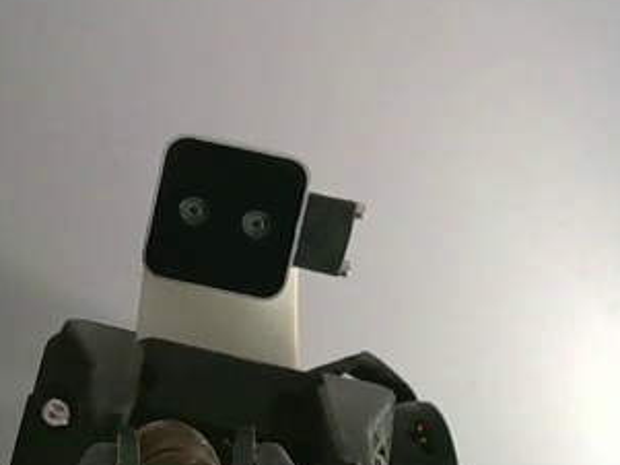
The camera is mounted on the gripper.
Along the viewing direction, how far away is the surface at <322, 101>?
Around 77.2 centimeters.

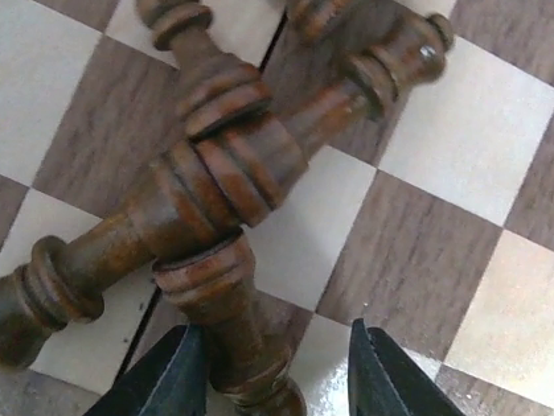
Along the viewing direction, how far away is the surface at <484, 264>?
Around 10.7 centimeters.

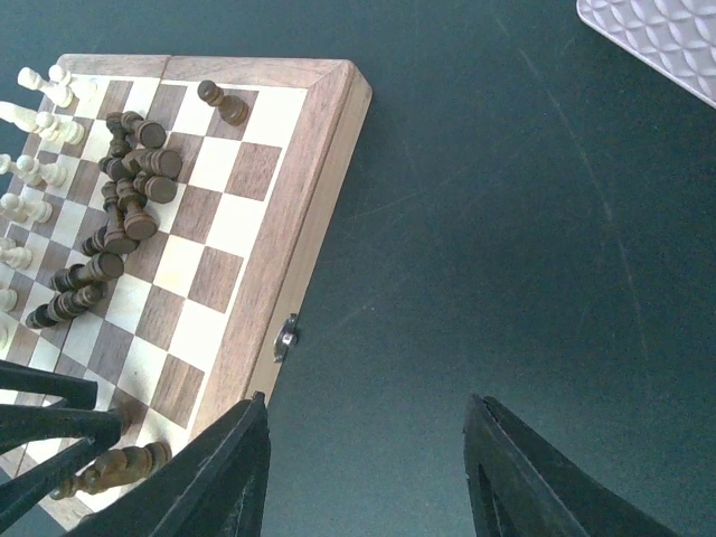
Along the viewing direction, how far away is the surface at <371, 93>?
Around 24.1 centimeters.

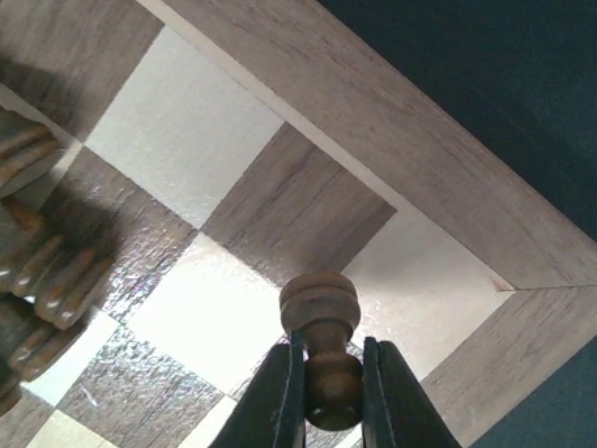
Along the viewing direction, how far away is the surface at <452, 139>?
Around 10.2 centimeters.

